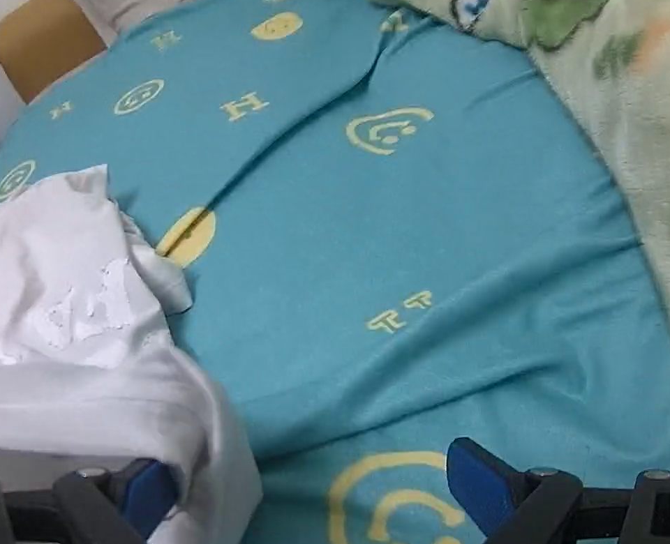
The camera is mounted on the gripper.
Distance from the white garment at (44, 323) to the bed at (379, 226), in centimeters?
22.0 cm
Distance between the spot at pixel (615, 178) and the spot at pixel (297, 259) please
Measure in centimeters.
20.6 cm
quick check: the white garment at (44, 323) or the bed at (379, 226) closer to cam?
the white garment
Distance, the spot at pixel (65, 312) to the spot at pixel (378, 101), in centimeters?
31.9 cm
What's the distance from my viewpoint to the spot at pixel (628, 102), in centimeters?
24.4 cm
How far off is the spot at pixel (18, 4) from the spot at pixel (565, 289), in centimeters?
125.5 cm
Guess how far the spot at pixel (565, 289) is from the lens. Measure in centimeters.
26.2 cm
